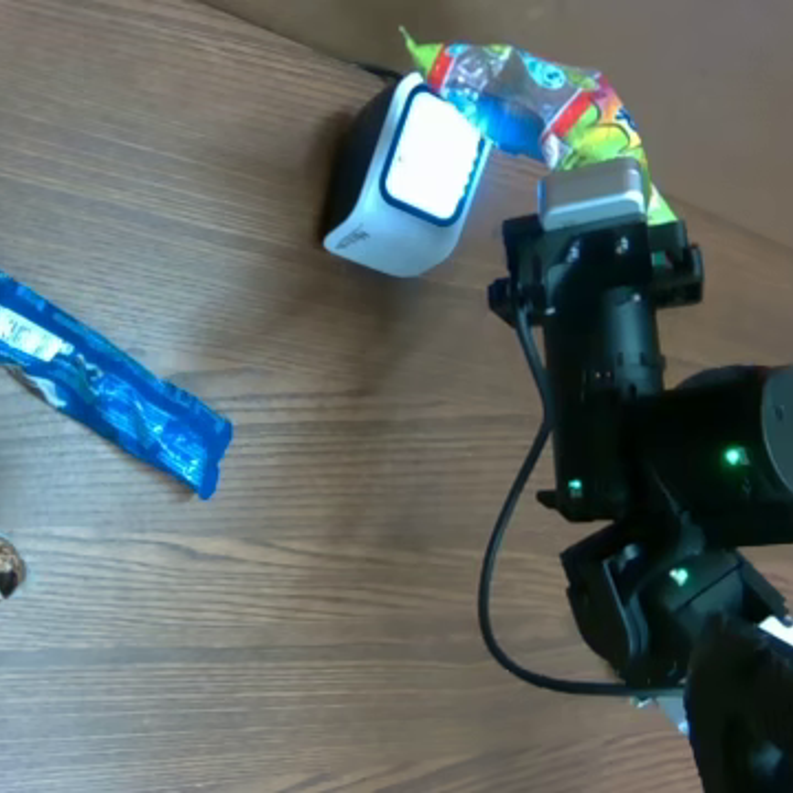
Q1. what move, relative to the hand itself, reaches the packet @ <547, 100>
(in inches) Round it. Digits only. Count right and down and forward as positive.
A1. 5, -2, 13

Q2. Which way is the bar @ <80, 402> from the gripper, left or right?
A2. left

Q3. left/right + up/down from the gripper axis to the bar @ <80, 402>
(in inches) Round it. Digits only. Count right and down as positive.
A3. -5, 5

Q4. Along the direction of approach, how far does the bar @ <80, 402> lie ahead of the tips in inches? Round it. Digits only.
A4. 12

